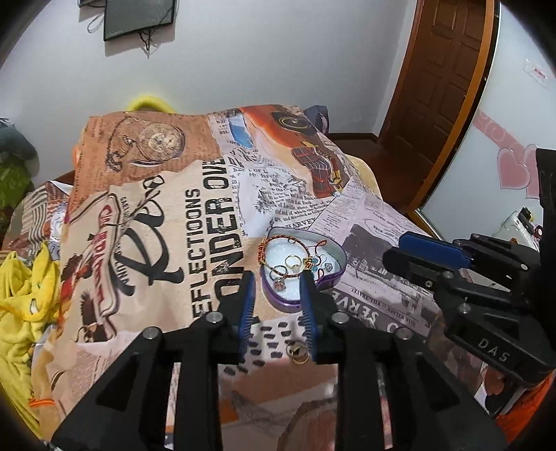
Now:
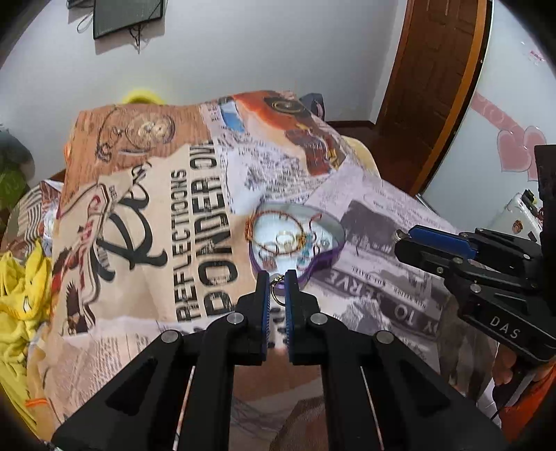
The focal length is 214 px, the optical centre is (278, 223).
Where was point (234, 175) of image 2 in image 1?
[245, 197]
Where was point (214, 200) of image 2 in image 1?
[227, 221]
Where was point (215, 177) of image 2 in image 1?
[228, 198]
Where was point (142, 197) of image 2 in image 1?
[158, 214]
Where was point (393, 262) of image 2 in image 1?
[388, 284]
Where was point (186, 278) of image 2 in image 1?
[203, 295]
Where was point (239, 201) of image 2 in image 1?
[251, 223]
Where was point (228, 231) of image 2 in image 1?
[240, 252]
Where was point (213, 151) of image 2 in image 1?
[225, 171]
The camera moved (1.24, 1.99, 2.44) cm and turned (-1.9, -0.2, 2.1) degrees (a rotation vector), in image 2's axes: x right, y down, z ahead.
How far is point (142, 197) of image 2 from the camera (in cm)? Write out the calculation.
In image 1: (158, 214)
Lens distortion: too large to triangulate
Depth by eye ≈ 24.2 cm
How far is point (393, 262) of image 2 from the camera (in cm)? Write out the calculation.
In image 1: (388, 284)
Lens distortion: too large to triangulate
Depth by eye ≈ 21.9 cm
